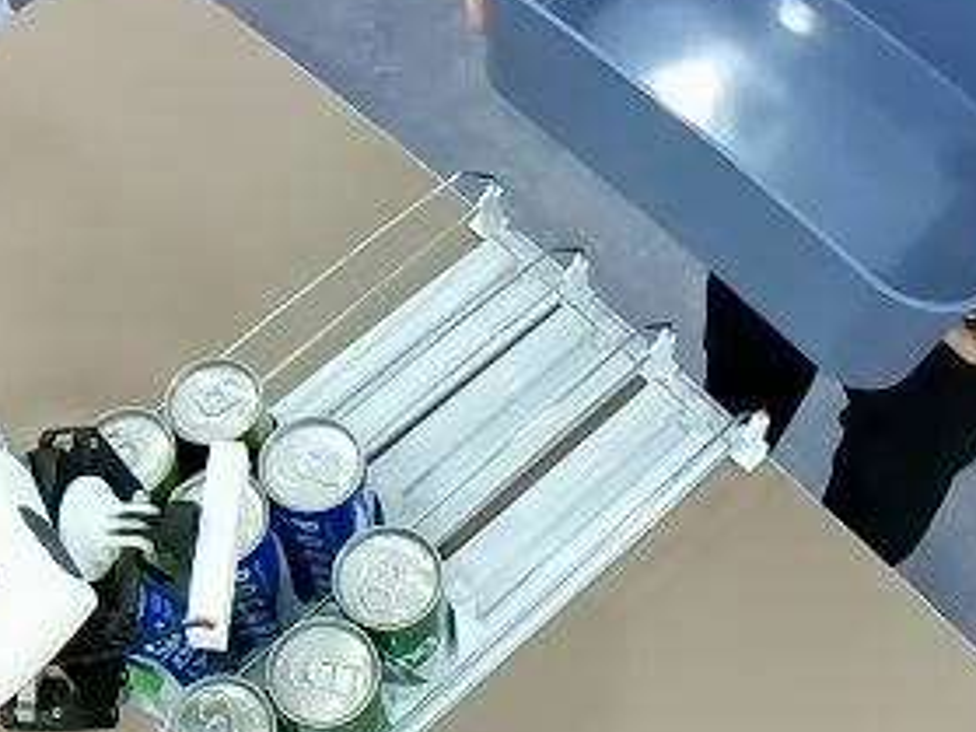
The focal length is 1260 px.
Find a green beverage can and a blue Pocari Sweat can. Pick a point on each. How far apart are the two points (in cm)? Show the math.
Green beverage can: pixel (390, 593), depth ≈ 57.9 cm
Blue Pocari Sweat can: pixel (313, 457), depth ≈ 60.0 cm
Offset across the image ≈ 7.4 cm
Depth offset = 60.0 - 57.9 = 2.1 cm
Straight-line distance = √(offset across the image² + depth offset²) = √(7.4² + 2.1²) = 7.7 cm
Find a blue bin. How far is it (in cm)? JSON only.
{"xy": [816, 85], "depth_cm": 59.7}
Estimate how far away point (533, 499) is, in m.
0.735
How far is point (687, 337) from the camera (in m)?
1.768
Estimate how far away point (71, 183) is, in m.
0.855
